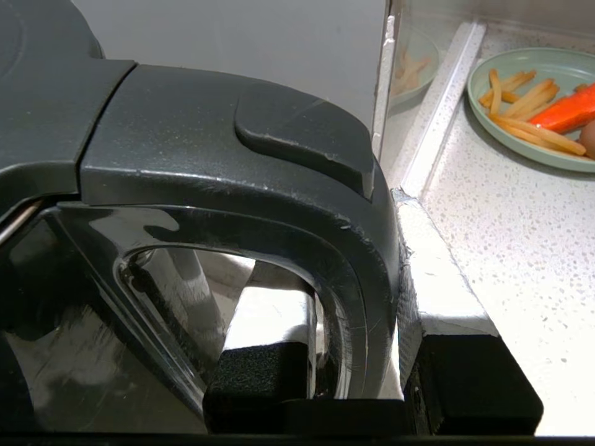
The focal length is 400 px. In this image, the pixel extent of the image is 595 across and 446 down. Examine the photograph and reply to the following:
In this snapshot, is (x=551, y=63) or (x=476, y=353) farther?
(x=551, y=63)

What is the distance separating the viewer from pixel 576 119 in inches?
14.43

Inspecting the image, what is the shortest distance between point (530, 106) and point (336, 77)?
13.28 inches

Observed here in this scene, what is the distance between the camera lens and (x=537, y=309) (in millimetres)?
277

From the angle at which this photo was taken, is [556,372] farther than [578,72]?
No

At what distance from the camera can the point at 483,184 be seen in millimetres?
355

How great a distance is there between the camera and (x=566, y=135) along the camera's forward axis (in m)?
0.381

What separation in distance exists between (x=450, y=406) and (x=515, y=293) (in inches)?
10.27

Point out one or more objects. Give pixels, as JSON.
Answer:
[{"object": "electric kettle", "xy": [212, 155]}]

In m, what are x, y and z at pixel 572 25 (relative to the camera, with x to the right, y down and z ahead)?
(0.310, -0.222, 0.440)

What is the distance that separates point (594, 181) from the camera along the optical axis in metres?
0.351

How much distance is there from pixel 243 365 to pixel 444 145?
0.353m

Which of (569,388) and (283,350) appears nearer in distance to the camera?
(283,350)

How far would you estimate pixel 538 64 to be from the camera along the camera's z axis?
1.450ft

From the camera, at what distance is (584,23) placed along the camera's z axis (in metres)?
0.433

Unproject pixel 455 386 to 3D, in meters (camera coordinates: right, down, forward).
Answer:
(0.027, 0.027, 0.066)

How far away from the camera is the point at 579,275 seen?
0.957ft

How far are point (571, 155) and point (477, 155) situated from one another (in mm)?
81
